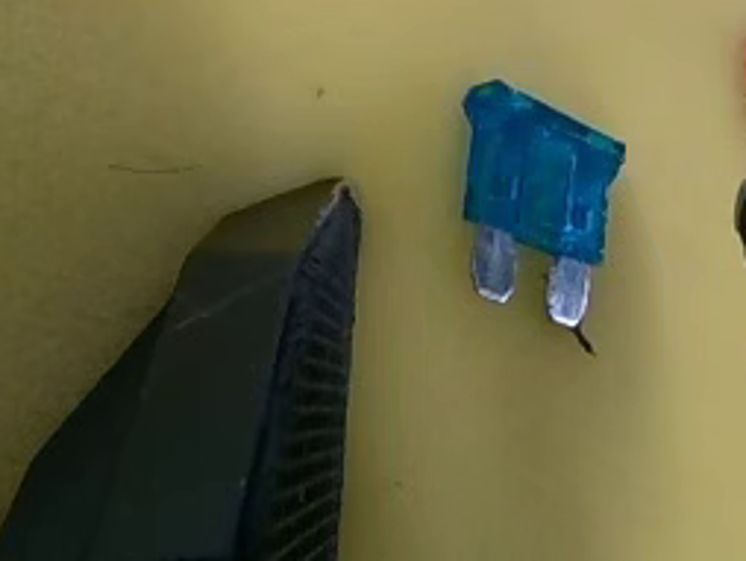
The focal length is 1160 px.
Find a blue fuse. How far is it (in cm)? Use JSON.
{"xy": [538, 174], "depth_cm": 11.2}
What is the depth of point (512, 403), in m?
0.11
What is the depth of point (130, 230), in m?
0.09
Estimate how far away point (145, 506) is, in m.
0.06
